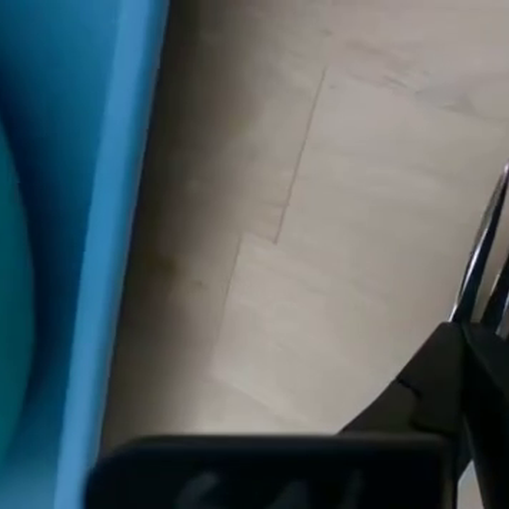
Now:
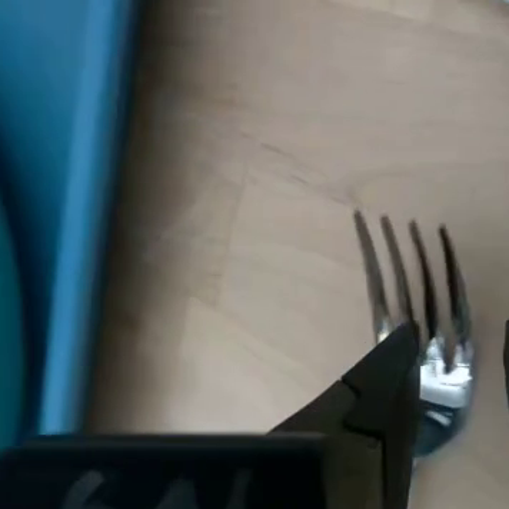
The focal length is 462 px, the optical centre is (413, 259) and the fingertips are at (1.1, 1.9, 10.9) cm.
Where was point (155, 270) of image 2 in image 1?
[199, 200]
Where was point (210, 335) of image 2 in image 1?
[267, 276]
